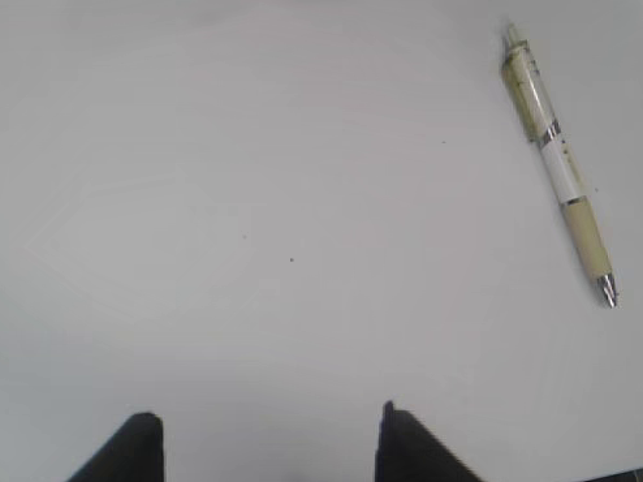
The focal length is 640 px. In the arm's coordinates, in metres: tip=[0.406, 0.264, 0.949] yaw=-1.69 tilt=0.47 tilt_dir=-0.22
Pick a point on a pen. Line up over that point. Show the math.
Pen: at (521, 72)
Spot straight below the gripper: (245, 393)
Error right in the picture ≈ 0.133 m
Error up in the picture ≈ 0.158 m
Picture right, in the arm's axes = (cos(yaw), sin(yaw)) = (cos(-1.69), sin(-1.69)) = (-0.119, -0.993)
Picture up, in the arm's axes = (-sin(yaw), cos(yaw)) = (0.993, -0.119)
Move = error right * picture right + error up * picture up = 0.133 * (-0.119, -0.993) + 0.158 * (0.993, -0.119) = (0.141, -0.151) m
Target = tip + move = (0.406, 0.264) + (0.141, -0.151) = (0.547, 0.113) m
Distance to move = sqrt(0.141^2 + (-0.151)^2) = 0.207 m
Already lined up (within 0.02 m)? 0.207 >= 0.02, so no
